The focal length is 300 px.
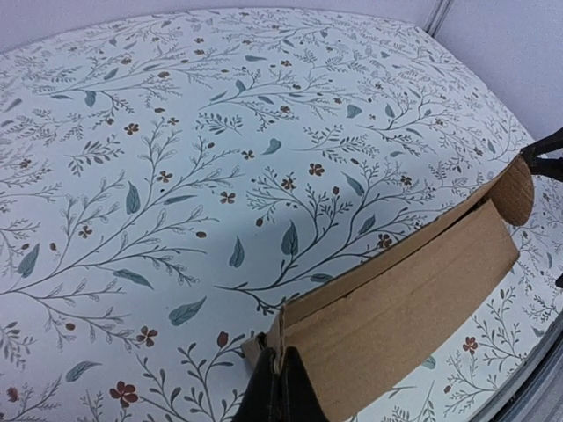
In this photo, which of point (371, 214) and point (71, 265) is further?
point (371, 214)

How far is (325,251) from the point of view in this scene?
24.7 centimetres

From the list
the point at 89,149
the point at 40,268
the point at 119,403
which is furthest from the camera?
the point at 89,149

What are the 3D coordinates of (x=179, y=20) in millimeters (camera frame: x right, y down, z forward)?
(-174, -327, 439)

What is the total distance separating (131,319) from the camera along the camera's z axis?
0.189m

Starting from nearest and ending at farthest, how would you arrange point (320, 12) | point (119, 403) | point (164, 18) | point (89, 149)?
point (119, 403) < point (89, 149) < point (164, 18) < point (320, 12)

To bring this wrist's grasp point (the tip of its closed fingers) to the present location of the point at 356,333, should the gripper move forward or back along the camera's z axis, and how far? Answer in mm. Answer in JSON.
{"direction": "forward", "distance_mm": 25}

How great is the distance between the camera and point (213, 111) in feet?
1.039

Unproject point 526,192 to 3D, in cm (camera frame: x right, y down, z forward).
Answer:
(16.1, -0.9, 15.0)

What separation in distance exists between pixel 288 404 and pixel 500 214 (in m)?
0.193

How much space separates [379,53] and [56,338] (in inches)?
23.94

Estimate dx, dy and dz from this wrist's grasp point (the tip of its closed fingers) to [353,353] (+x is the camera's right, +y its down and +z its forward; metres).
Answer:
(0.031, 0.009, 0.021)

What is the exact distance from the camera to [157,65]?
1.160 ft

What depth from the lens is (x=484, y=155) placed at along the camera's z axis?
1.234 feet

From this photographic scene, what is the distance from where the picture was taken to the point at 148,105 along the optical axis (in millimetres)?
308

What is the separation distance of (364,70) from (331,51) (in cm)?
6.7

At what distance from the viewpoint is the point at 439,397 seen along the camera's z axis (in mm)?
188

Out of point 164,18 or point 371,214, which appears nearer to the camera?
point 371,214

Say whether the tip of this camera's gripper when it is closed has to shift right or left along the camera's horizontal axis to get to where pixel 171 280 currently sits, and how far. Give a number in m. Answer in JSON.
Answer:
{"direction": "left", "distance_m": 0.081}

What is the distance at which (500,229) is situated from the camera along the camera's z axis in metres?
0.162

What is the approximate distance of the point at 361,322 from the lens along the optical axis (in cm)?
12.0

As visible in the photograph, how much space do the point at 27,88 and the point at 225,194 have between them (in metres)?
0.349

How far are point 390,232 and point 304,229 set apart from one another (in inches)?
3.29

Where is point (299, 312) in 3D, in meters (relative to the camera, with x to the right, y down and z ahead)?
(0.008, 0.041, 0.112)

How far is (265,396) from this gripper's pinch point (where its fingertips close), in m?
0.030

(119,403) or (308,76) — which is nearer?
(119,403)

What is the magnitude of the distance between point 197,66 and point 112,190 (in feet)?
0.703
